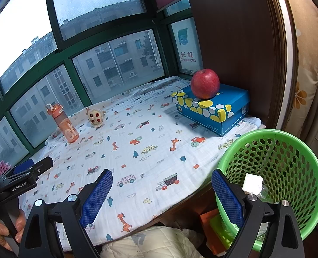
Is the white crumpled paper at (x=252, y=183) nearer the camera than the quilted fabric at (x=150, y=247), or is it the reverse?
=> quilted fabric
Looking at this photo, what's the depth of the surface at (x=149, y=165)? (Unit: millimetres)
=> 348
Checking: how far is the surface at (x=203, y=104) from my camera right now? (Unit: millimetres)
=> 347
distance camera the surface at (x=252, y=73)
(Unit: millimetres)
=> 295
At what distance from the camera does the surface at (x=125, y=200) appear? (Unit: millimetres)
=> 273
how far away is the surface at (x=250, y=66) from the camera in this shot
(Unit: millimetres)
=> 286
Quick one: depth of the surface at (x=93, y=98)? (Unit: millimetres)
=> 792
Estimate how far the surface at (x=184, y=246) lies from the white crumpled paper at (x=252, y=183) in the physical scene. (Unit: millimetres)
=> 272
